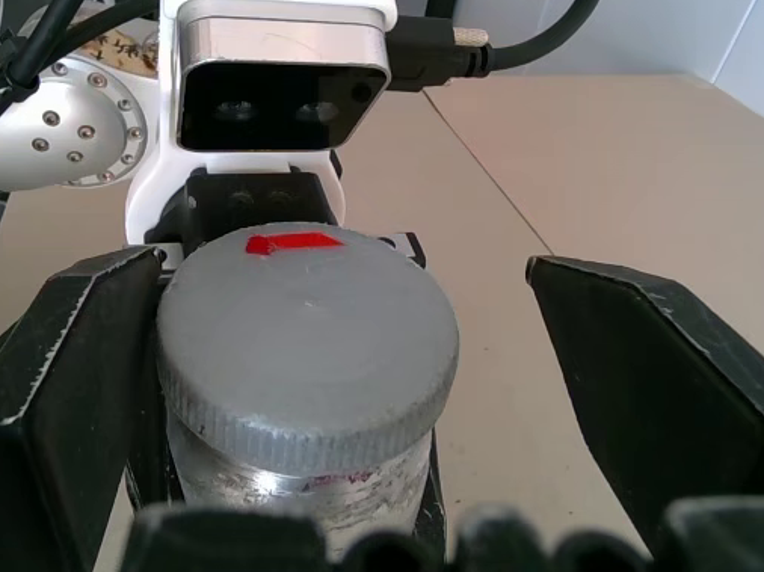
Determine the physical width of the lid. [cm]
~4.3 cm

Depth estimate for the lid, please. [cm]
~8.7 cm

